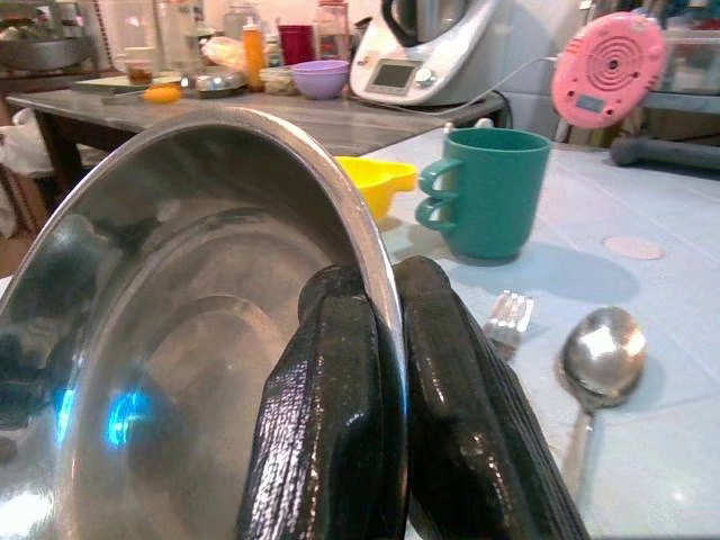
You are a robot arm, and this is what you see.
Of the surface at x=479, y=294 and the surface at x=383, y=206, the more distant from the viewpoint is the surface at x=383, y=206.
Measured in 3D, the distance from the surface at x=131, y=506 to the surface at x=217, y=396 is 4.4 centimeters.
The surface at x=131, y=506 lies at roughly 14.2 centimeters from the camera.
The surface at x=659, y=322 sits 29.8 centimeters from the camera.
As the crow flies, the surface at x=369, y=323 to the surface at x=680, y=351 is 28.1 centimeters.
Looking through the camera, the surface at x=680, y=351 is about 27.2 centimeters away.
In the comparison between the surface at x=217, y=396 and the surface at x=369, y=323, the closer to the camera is the surface at x=369, y=323.
